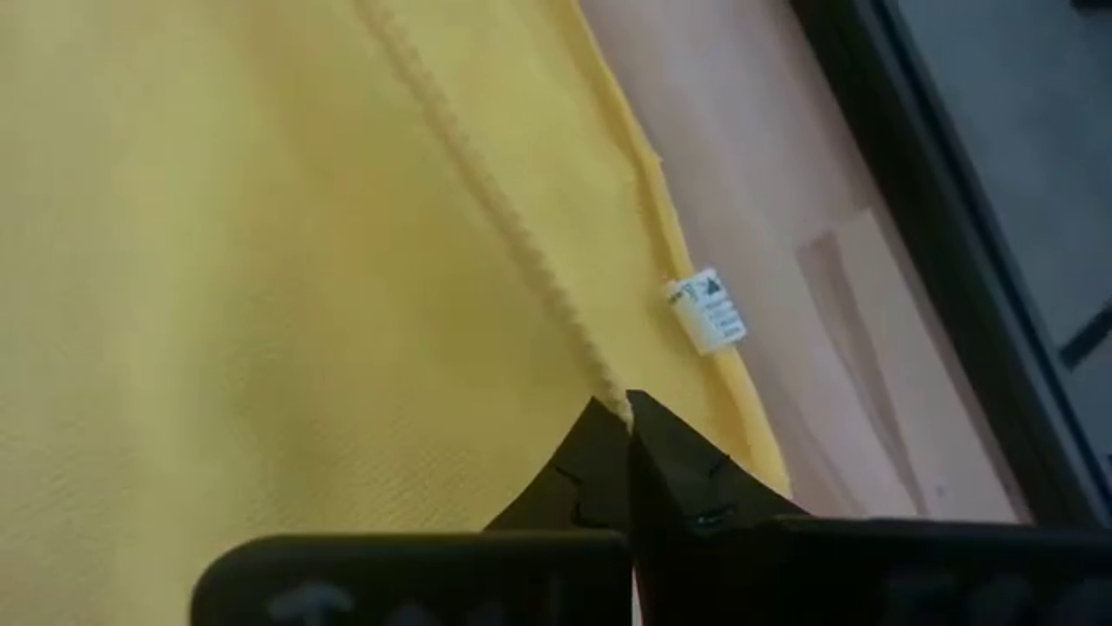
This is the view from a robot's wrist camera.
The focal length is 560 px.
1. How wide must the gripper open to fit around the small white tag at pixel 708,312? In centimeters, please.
1.5 centimeters
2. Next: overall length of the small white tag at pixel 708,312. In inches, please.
0.9 inches
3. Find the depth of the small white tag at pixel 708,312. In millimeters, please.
152 millimeters
